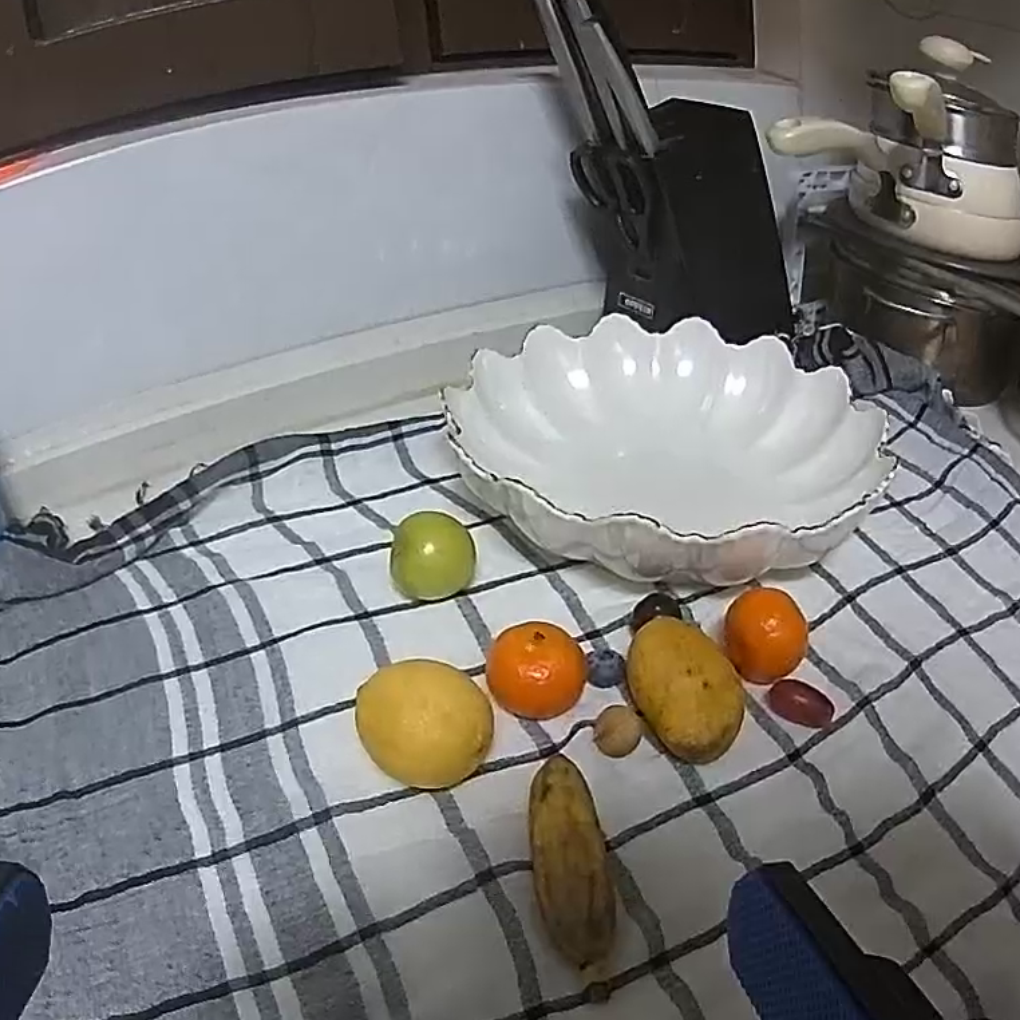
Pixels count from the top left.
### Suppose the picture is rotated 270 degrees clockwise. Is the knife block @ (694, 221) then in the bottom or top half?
Top.

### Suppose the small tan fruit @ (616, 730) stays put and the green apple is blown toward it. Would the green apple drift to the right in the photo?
Yes.

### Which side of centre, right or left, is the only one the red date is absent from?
Left.

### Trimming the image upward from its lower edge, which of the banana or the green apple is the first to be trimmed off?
The banana.

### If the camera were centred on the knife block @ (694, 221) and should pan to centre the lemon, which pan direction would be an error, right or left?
Right.

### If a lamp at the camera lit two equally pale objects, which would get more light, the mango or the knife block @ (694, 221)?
The mango.

